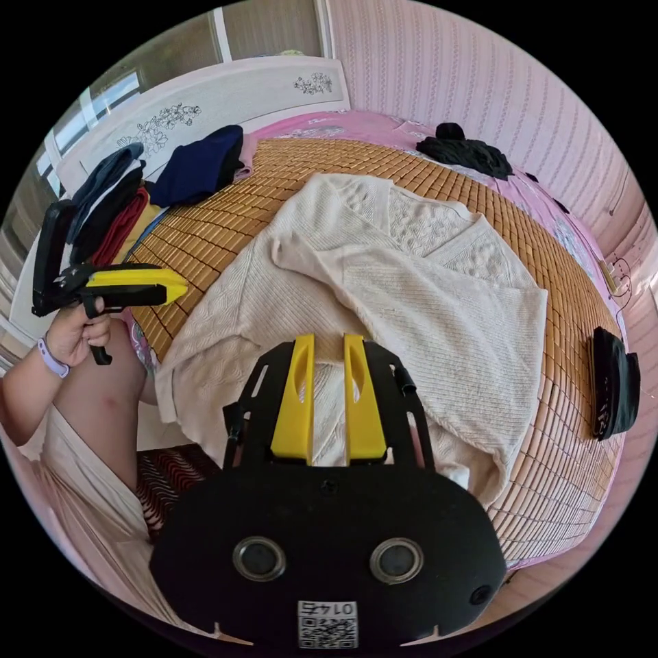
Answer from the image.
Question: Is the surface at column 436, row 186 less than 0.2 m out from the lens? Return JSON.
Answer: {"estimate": false}

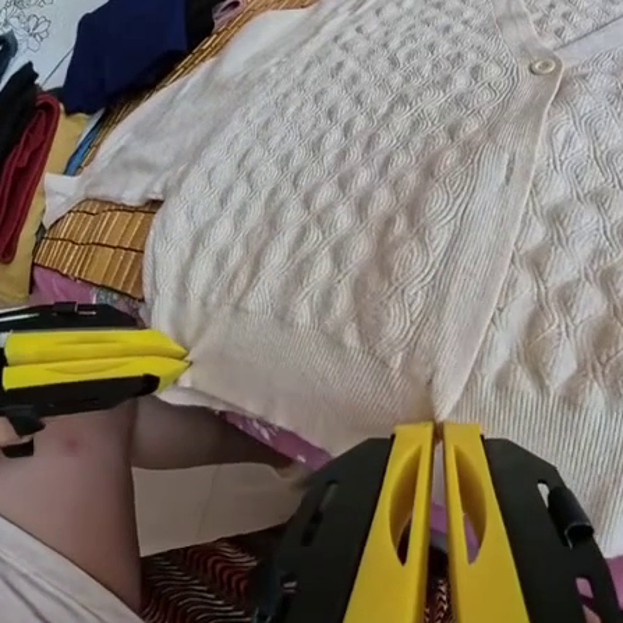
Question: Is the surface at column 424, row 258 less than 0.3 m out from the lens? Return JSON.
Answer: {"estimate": true}

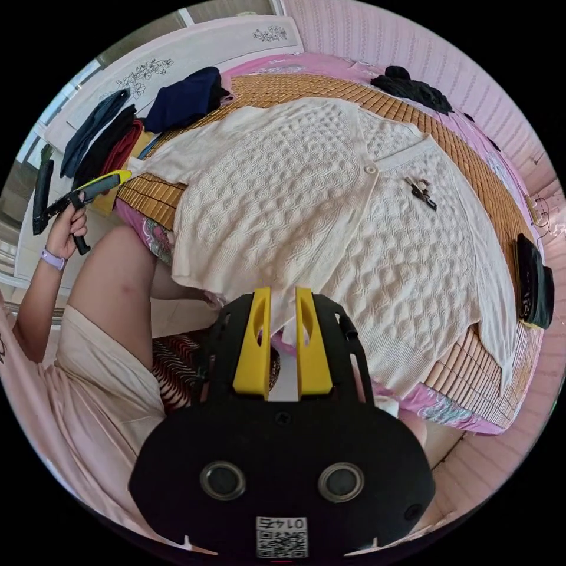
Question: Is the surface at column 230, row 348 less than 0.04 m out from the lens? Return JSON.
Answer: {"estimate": false}

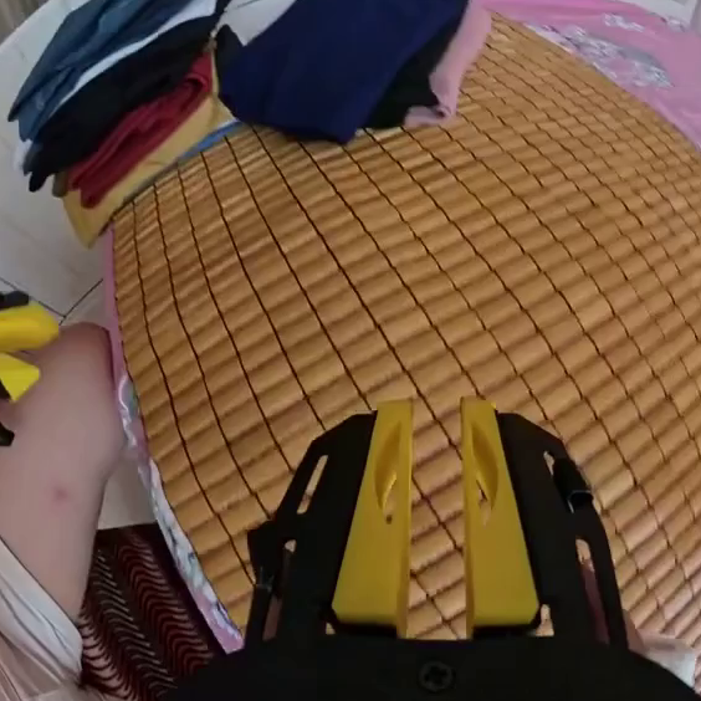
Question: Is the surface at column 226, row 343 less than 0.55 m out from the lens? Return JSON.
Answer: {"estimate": true}

